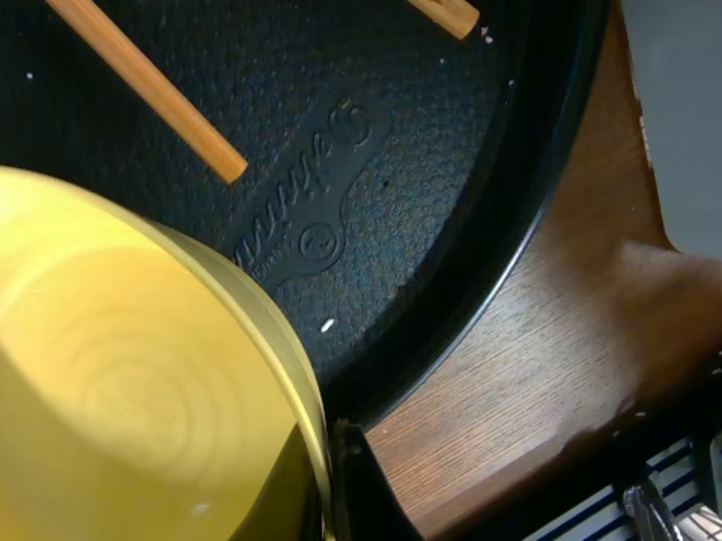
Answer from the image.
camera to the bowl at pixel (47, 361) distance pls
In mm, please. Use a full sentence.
The range from the camera to the bowl at pixel (47, 361) is 123 millimeters.
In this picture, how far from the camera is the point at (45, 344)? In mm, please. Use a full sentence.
The range from the camera to the point at (45, 344) is 122 millimeters.
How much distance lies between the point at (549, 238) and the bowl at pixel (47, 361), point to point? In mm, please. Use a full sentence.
The real-world distance between the point at (549, 238) and the bowl at pixel (47, 361) is approximately 187 millimeters.
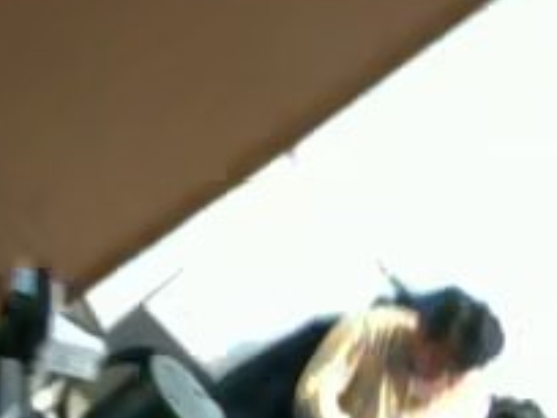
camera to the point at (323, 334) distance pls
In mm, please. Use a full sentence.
The range from the camera to the point at (323, 334) is 2964 millimeters.
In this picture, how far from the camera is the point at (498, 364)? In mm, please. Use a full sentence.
The range from the camera to the point at (498, 364) is 2821 millimeters.
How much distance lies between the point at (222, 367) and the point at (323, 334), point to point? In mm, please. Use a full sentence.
The real-world distance between the point at (222, 367) and the point at (323, 334) is approximately 395 millimeters.
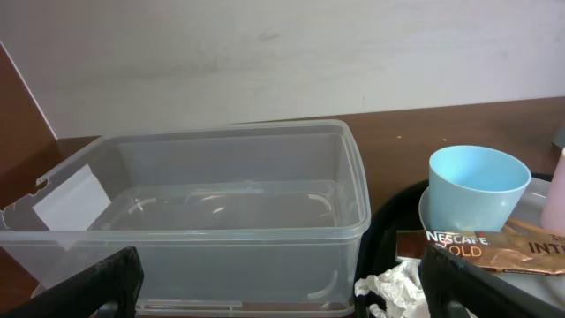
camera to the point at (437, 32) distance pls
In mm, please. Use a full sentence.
The range from the camera to the point at (437, 32) is 533 millimeters.
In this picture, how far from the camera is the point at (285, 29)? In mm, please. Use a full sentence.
The range from the camera to the point at (285, 29) is 537 millimeters.
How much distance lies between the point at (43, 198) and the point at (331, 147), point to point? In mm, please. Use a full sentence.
The real-world distance between the point at (43, 198) and the point at (331, 147) is approximately 312 millimeters.
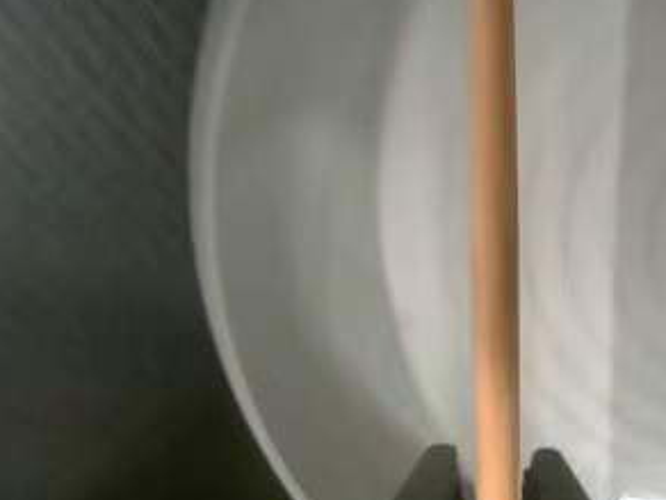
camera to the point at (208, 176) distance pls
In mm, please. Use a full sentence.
The range from the camera to the point at (208, 176) is 132 millimeters.
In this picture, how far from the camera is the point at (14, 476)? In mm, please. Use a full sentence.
The range from the camera to the point at (14, 476) is 168 millimeters.
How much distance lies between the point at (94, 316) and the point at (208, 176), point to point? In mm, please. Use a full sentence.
The real-world distance between the point at (94, 316) and the point at (208, 176) is approximately 38 millimeters.
